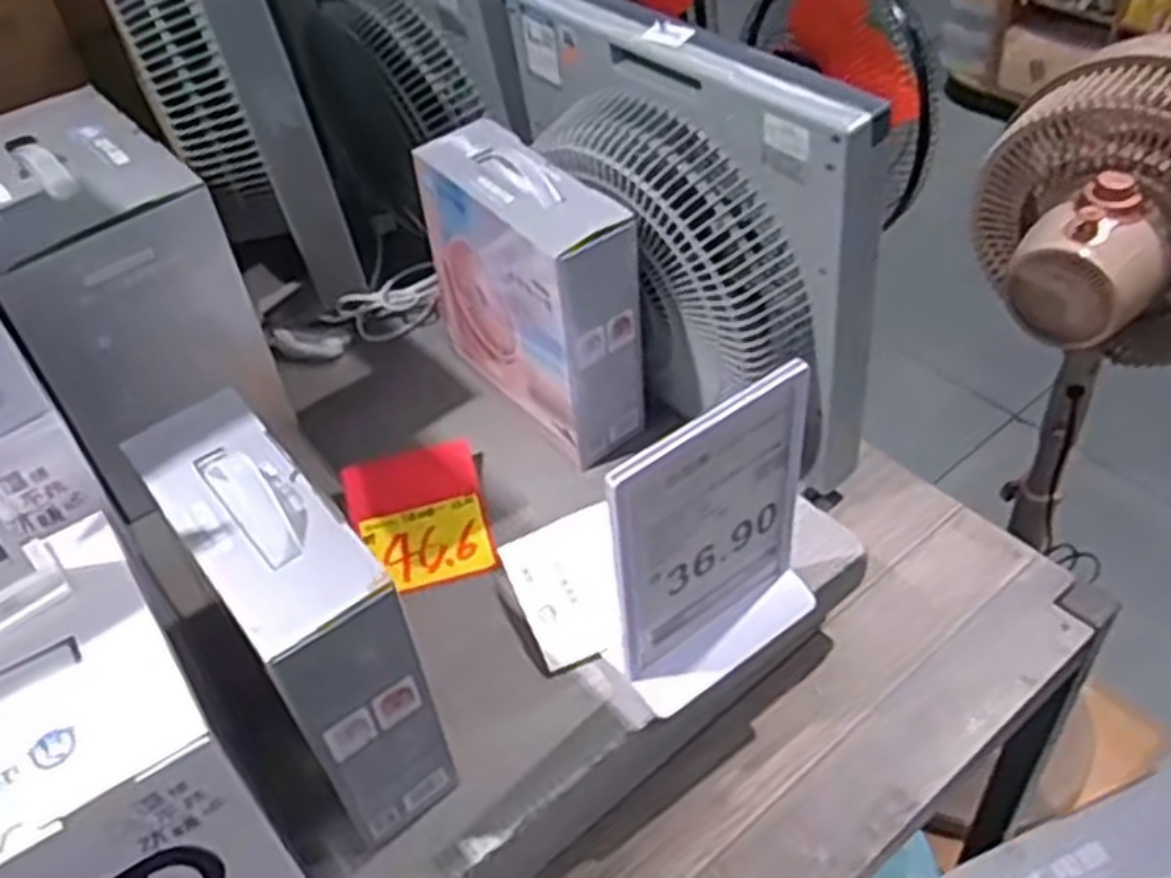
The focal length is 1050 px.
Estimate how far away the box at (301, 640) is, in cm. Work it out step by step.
Edges: (189, 405), (436, 804)
Physical size ≈ 29.5 cm
Apparent size = √((436 - 189)² + (804 - 405)²) = 469 px
Distance from the camera = focal length · physical size / apparent size = 1050 · 29.5 / 469 = 66.0 cm
